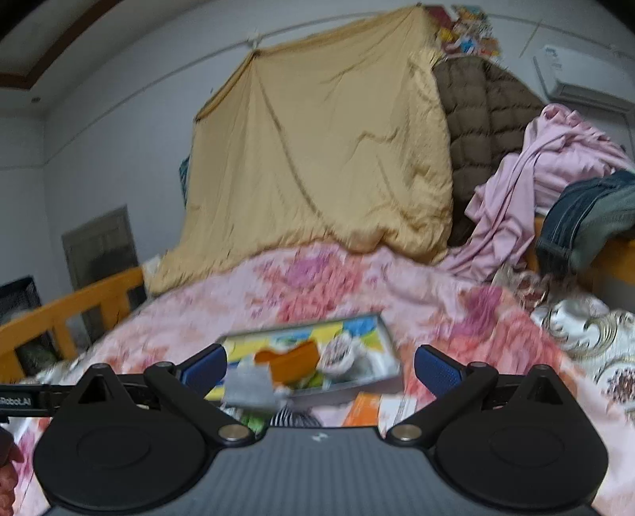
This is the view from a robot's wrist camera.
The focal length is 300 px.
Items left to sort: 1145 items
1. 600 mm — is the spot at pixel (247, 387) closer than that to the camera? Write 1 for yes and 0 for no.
1
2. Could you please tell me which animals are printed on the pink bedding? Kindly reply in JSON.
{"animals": null, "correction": "The pink bedding is printed with flowers, not animals."}
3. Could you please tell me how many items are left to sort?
There are 1145 items left to sort.
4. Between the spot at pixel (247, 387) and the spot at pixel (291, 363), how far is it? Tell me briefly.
Roughly 102 mm in a straight line.
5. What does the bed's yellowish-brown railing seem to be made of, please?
It seems to be wood.
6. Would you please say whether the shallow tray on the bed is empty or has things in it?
The tray has several items in it.
